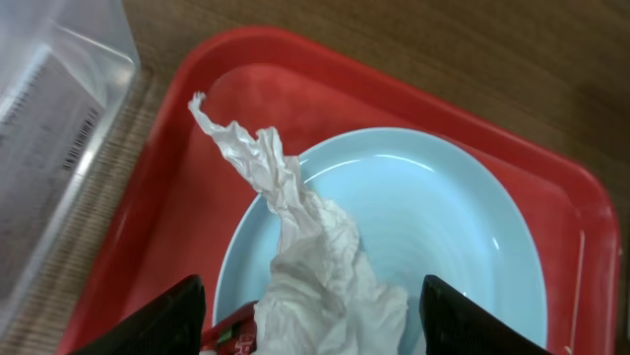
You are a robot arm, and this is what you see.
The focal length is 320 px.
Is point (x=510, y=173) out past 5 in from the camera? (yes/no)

Yes

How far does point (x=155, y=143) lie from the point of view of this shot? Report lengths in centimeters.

14.6 cm

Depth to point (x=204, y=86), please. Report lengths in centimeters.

16.6 cm

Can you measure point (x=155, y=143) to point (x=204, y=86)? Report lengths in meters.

0.041 m

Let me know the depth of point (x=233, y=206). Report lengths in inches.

6.5 in

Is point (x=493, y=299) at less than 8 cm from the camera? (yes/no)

No

